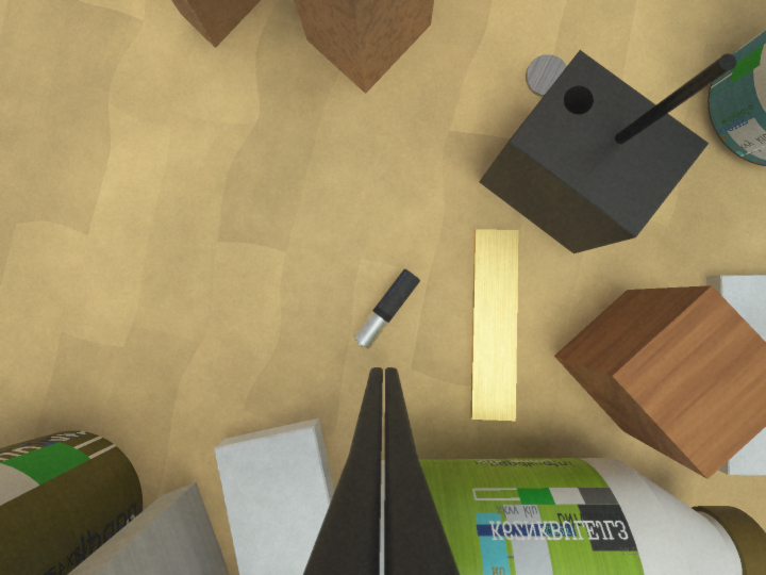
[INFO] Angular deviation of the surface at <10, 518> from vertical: 3 deg
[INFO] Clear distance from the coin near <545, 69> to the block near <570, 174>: 0.010 metres
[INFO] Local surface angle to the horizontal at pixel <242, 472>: 0 deg
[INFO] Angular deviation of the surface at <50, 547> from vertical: 3 deg
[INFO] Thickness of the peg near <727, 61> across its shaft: 0.005 metres
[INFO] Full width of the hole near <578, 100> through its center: 0.012 metres
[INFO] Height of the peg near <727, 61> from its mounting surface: 0.046 metres
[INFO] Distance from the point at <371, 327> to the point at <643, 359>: 0.113 metres
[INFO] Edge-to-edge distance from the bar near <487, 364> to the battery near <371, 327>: 0.028 metres
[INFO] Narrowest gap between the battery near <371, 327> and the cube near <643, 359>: 0.079 metres
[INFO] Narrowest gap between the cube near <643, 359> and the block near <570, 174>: 0.032 metres
